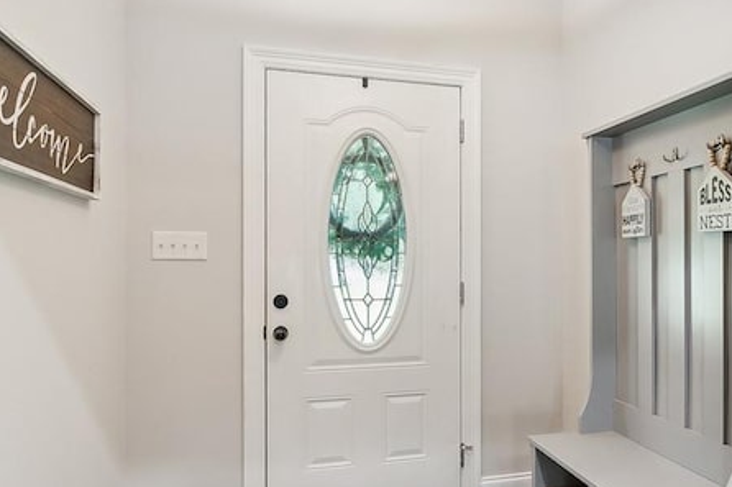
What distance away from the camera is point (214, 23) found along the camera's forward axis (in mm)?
2573

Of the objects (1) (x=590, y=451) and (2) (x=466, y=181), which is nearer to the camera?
(1) (x=590, y=451)

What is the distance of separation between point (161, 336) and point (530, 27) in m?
2.23

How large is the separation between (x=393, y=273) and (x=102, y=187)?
1.23 metres

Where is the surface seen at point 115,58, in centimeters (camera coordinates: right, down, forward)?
(-96, -72, 238)

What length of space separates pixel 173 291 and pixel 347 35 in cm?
135

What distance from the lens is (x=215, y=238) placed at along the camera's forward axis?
2.55 metres

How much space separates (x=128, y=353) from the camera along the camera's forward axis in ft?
8.18

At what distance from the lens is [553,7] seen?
2.88 m

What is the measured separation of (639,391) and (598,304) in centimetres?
36

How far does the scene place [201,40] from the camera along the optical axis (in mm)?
2561

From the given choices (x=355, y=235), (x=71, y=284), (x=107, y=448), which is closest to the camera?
(x=71, y=284)

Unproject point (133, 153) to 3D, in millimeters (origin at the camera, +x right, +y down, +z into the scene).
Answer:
(-945, -369, 2513)

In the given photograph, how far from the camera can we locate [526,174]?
284 cm

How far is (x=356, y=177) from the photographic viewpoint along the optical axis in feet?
8.84

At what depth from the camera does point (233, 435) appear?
2566 mm

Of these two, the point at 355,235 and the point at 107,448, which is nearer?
the point at 107,448

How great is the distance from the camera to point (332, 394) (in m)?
2.64

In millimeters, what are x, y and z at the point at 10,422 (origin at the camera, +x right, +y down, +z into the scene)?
(-850, 432, 1490)

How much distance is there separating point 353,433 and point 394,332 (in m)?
0.49

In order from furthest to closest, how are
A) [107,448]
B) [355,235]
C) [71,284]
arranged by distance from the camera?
[355,235]
[107,448]
[71,284]

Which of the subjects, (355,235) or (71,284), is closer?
(71,284)

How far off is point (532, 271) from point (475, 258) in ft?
1.05
